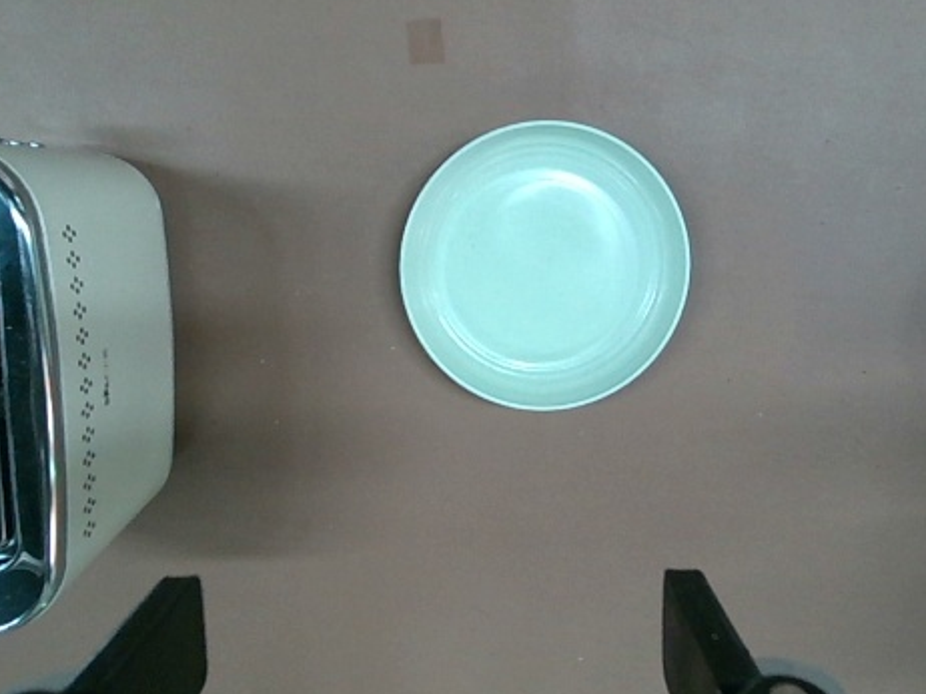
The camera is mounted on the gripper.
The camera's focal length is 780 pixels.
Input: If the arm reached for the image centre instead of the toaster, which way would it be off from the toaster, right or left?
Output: right
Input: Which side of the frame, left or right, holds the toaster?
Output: left
